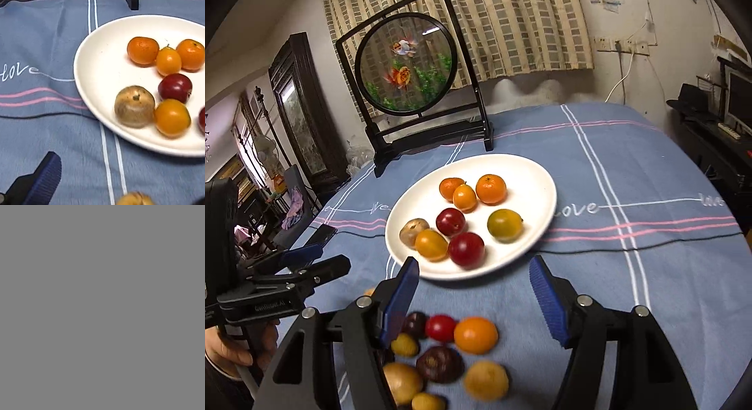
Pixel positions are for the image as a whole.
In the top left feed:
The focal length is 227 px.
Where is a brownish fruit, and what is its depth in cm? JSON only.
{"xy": [135, 106], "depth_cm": 22.6}
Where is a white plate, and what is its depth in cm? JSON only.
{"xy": [97, 37], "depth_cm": 31.1}
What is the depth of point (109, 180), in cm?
20.5
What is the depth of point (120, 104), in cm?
22.7
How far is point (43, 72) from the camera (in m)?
0.289
